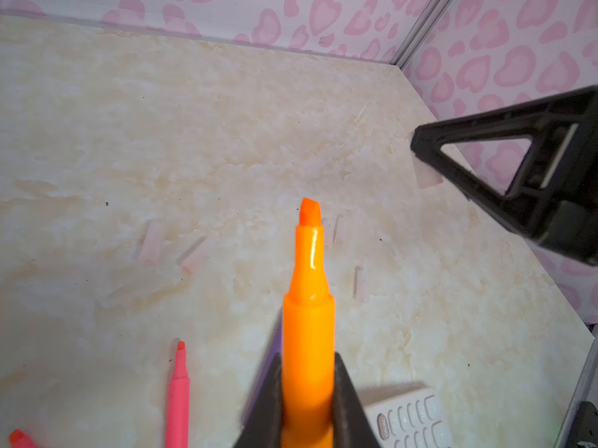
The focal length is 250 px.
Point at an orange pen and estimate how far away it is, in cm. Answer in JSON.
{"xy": [316, 420], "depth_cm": 6.4}
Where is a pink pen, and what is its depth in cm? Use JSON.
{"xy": [178, 391], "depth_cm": 19.2}
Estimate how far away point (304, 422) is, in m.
0.064
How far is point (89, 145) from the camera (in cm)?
25.8
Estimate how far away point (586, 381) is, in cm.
41.1
